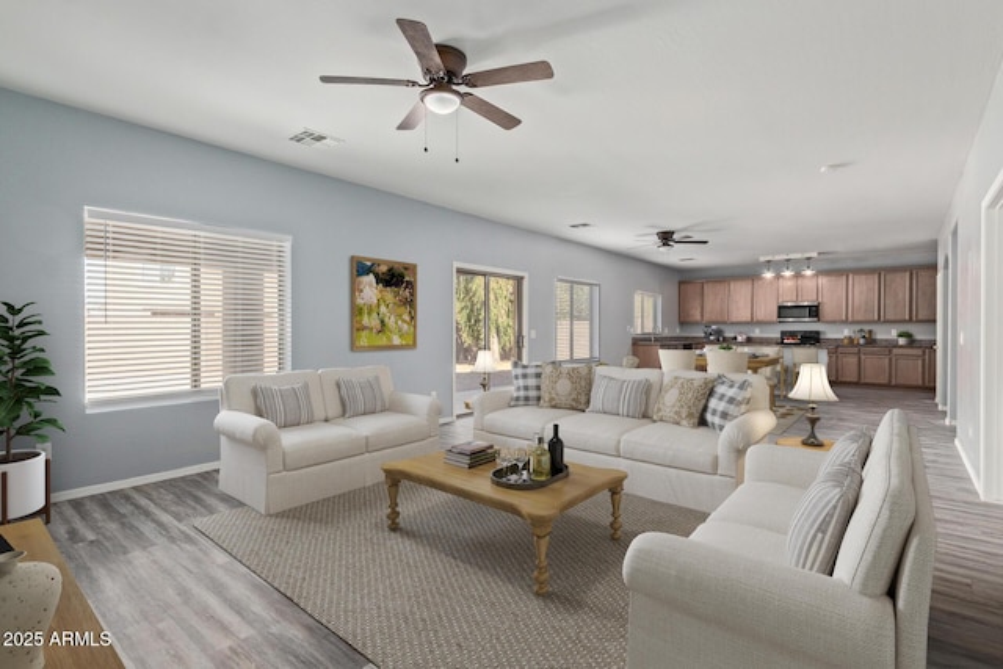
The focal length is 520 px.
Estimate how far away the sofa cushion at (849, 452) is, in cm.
210.7
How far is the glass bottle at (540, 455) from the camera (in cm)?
281.4
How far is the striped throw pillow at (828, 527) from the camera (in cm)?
156.4
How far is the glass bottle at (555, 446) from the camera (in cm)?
291.2
